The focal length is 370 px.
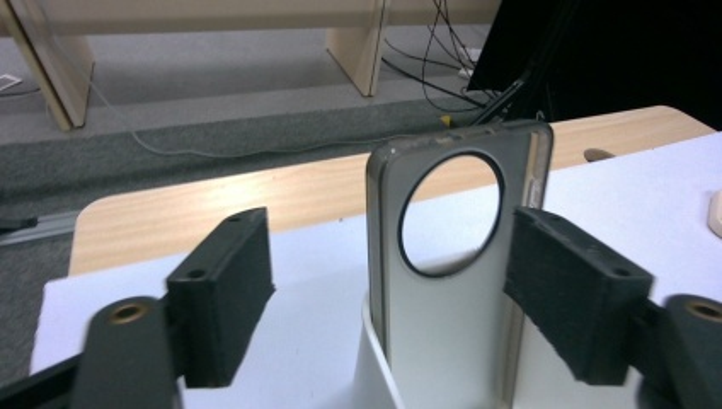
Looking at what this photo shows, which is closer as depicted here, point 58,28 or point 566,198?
point 566,198

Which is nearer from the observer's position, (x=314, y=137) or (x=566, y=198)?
(x=566, y=198)

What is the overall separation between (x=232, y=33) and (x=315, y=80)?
2.291 ft

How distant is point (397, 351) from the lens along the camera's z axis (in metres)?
0.15

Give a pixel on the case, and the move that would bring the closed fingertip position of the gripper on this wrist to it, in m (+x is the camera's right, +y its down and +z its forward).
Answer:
(443, 324), offset (0.026, 0.044, 0.045)

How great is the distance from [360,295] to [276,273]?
0.06 meters

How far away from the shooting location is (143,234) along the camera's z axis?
29.4cm

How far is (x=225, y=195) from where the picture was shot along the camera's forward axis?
33.6 cm

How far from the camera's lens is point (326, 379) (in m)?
0.21

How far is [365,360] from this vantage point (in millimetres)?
139

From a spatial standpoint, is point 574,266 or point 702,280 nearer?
point 574,266

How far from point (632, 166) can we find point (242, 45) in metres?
2.05

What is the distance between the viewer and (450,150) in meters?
0.13

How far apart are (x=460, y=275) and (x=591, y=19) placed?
1401 millimetres

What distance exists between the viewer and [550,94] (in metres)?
1.38

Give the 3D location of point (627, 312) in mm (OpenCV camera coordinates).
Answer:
(49, 20, 68)

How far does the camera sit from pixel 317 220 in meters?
0.33

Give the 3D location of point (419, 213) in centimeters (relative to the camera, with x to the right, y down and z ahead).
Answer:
(5.0, 0.8, 31.4)
